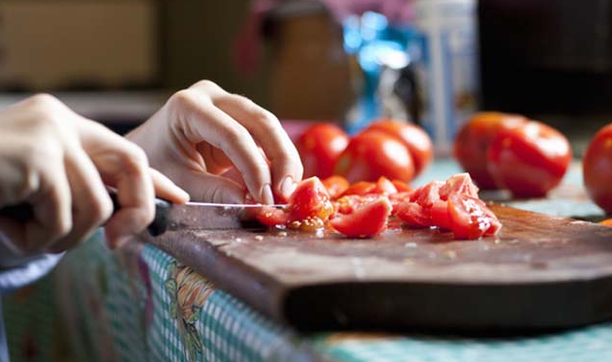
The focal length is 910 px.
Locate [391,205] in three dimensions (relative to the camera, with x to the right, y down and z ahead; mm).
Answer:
(72, 21, 767)

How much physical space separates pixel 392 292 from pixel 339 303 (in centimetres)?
3

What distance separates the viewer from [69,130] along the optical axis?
1.74ft

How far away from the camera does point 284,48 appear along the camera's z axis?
2285mm

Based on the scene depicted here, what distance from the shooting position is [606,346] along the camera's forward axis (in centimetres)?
47

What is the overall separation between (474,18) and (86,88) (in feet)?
9.84

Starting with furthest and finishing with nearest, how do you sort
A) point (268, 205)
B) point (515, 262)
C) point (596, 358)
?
point (268, 205), point (515, 262), point (596, 358)

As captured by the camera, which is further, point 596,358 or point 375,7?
point 375,7

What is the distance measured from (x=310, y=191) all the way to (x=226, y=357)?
18 centimetres

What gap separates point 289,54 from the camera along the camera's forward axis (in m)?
2.26

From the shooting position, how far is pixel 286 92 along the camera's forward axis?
2.29m

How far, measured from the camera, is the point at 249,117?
29.8 inches

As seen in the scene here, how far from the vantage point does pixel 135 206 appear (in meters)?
0.57

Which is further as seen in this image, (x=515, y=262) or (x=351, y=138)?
(x=351, y=138)

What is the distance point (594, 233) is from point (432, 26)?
100 centimetres

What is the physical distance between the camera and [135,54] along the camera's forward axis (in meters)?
4.36

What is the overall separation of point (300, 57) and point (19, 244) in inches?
67.1

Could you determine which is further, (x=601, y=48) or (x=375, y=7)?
(x=375, y=7)

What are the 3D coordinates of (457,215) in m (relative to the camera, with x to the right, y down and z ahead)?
(0.11, 0.03, 0.67)

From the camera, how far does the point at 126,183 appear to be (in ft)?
1.85

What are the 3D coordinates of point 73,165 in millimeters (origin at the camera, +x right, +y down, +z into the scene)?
(-132, -8, 520)

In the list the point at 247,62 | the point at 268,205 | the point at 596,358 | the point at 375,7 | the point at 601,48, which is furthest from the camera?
the point at 247,62

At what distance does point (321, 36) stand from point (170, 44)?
2351mm
